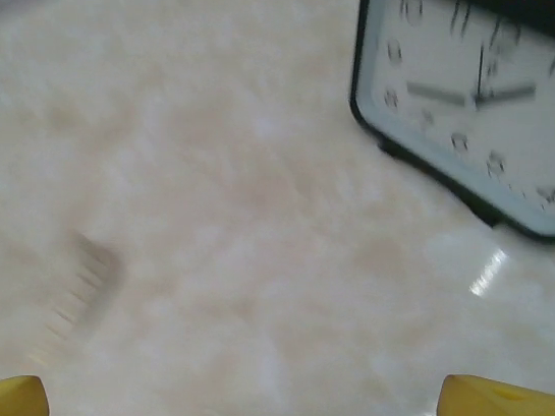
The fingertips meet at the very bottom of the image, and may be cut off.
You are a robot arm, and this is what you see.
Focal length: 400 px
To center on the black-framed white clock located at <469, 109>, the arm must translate right.
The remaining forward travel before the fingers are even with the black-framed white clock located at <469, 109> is 5.5 inches.
